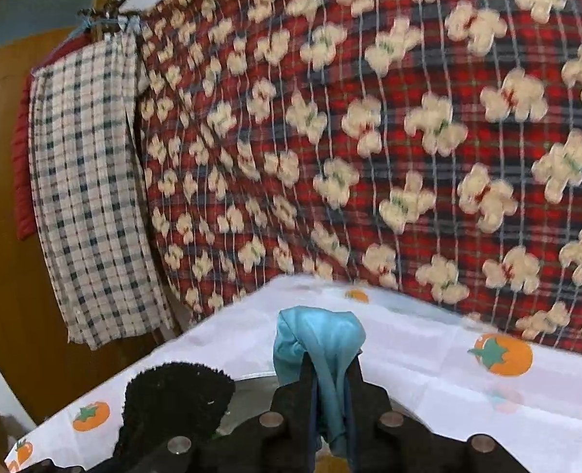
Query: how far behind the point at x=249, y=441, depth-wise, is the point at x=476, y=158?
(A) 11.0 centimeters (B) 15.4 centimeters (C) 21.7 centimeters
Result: (C)
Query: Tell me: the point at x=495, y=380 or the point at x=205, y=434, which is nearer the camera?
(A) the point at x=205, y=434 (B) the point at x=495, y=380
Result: (A)
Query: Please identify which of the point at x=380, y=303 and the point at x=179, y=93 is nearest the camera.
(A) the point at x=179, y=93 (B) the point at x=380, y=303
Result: (B)
